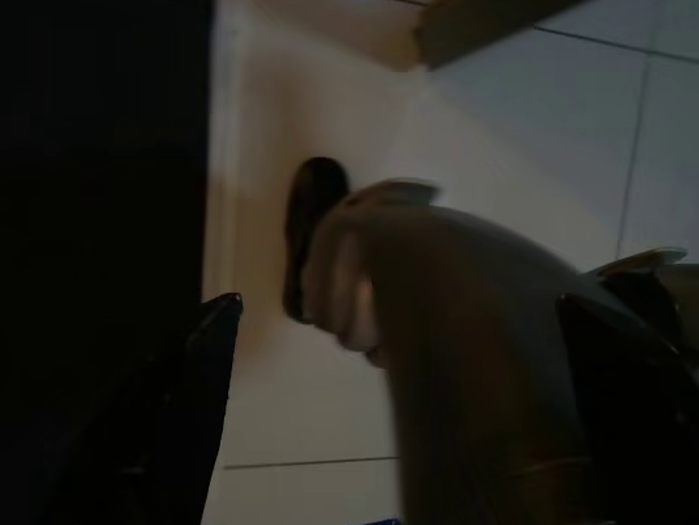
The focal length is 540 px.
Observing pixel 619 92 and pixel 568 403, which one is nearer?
pixel 568 403

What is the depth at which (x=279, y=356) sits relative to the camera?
647mm

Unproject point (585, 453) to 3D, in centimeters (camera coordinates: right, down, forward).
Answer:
(4.3, 3.5, 9.6)

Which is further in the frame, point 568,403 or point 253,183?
point 253,183

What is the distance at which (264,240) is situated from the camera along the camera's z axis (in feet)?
2.018

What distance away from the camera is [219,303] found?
0.351 feet

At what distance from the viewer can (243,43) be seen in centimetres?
57.8

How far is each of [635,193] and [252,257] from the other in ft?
1.737

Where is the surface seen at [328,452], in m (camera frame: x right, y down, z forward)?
(-0.027, 0.244, 0.690)

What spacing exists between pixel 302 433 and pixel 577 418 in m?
0.615

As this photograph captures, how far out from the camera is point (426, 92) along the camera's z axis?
62.7 cm

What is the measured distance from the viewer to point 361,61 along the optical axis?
0.605 meters

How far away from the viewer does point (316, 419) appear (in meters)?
0.678

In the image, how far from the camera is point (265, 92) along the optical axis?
592 mm

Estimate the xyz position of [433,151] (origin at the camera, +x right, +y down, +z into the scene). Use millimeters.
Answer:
(101, -134, 641)

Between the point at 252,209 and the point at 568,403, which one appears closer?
the point at 568,403

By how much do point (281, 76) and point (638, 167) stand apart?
19.51 inches

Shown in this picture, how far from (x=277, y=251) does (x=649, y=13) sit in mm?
573

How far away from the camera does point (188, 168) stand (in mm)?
553

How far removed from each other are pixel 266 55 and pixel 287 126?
78 mm

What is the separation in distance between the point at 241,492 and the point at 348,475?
0.446 feet
